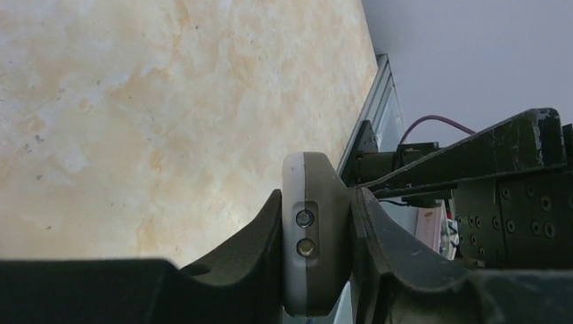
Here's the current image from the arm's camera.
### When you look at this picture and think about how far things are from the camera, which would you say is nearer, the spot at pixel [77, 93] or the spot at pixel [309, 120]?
Should be the spot at pixel [77, 93].

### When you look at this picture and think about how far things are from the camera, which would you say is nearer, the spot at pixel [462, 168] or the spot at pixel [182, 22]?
Should be the spot at pixel [462, 168].

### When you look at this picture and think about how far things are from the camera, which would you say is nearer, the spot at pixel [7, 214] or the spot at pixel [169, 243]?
Should be the spot at pixel [7, 214].

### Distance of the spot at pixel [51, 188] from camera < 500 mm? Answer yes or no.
Yes.

